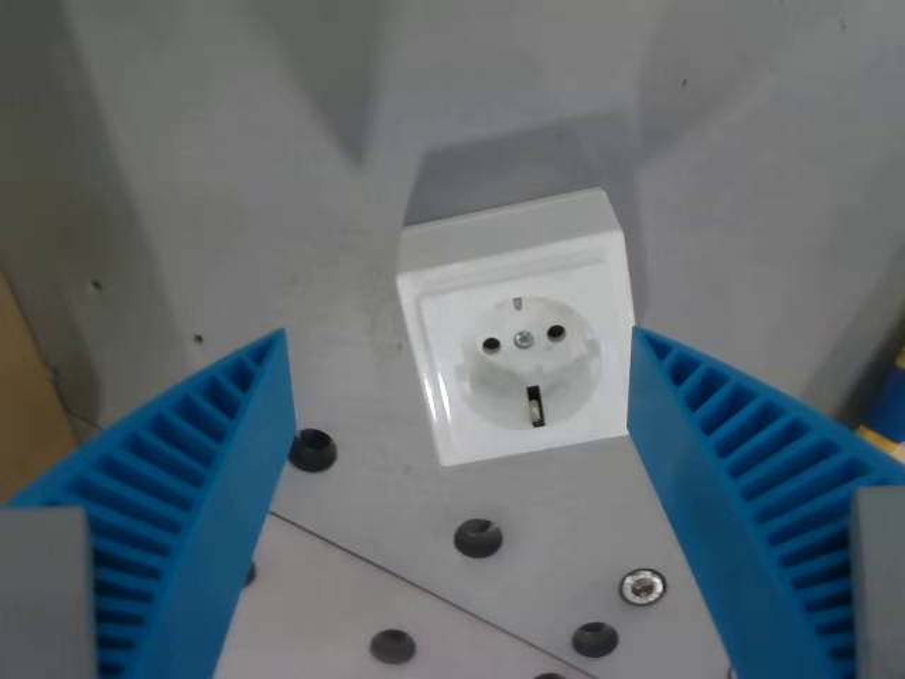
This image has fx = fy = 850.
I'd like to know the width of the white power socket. about 6.0cm
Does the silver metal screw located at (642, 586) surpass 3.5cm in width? no
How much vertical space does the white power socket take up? about 5.2cm
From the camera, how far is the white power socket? about 24.1cm
